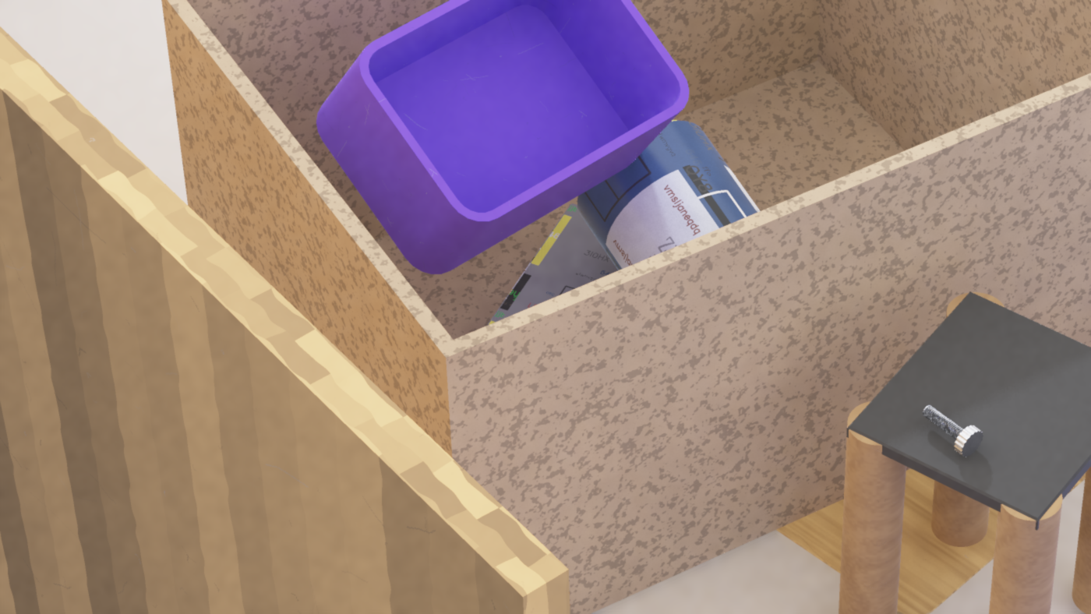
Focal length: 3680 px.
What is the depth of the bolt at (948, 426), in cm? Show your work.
Real size ≈ 3.2 cm
Opposite edges: (924, 408), (977, 448)
Apparent size = √((977 - 924)² + (448 - 408)²) = 66 px
Depth = focal length × real size / apparent size = 3680 × 3.2 / 66 = 178.4 cm
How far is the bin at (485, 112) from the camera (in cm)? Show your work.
Real size ≈ 17.0 cm
Opposite edges: (356, 188), (643, 20)
Apparent size = √((643 - 356)² + (188 - 20)²) = 333 px
Depth = focal length × real size / apparent size = 3680 × 17.0 / 333 = 187.9 cm
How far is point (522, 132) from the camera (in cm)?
187.8
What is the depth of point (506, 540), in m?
1.288
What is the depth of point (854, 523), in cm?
174.8
